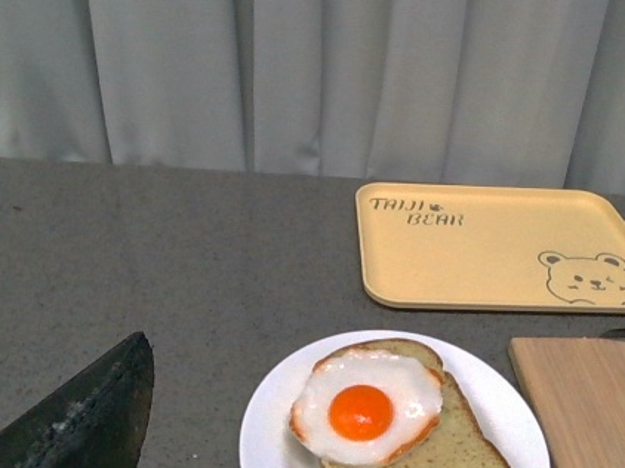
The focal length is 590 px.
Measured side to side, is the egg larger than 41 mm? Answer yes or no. yes
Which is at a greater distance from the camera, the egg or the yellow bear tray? the yellow bear tray
